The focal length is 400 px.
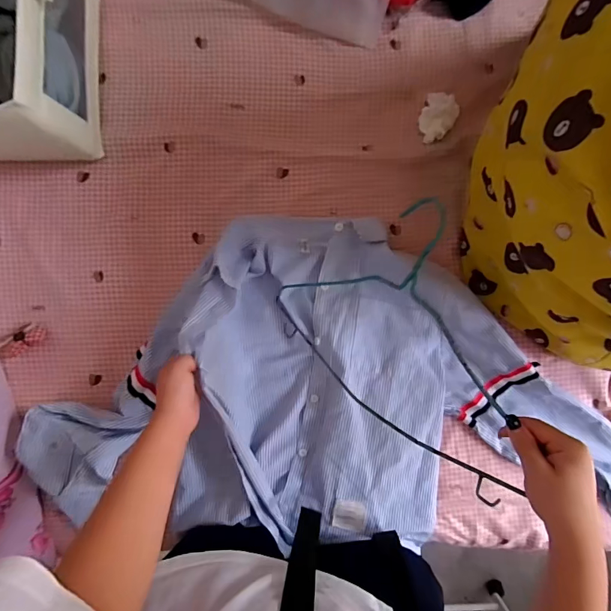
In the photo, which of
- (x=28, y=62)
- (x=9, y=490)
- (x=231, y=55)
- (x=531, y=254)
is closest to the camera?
(x=531, y=254)

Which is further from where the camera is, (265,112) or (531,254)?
(265,112)

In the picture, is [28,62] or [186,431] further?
[28,62]

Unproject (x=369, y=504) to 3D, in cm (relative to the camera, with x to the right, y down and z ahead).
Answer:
(9.9, 30.5, 58.8)

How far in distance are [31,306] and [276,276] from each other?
380 mm

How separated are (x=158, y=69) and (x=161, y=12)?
0.093 m

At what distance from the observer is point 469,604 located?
112.8 cm

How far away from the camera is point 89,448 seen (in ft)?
1.949

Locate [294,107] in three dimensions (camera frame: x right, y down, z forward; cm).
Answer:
(-1.3, -31.6, 68.4)

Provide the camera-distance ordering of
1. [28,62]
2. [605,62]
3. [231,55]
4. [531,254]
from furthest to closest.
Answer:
[231,55] → [28,62] → [531,254] → [605,62]

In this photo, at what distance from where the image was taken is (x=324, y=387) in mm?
617

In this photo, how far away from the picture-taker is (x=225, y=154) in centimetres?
67.5

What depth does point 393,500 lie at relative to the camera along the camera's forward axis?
0.592 m

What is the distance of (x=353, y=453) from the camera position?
594 mm

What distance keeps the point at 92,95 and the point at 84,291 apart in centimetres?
30.3

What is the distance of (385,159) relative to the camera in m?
0.666

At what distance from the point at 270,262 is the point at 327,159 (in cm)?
19.6

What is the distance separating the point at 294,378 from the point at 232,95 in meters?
0.466

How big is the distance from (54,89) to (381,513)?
2.510 ft

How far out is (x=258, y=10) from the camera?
696mm

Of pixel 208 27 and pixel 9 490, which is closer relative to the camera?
pixel 9 490

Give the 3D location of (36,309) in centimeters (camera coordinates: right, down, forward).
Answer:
(-41.1, 1.0, 65.9)

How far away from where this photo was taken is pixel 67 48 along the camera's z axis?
62.3 centimetres
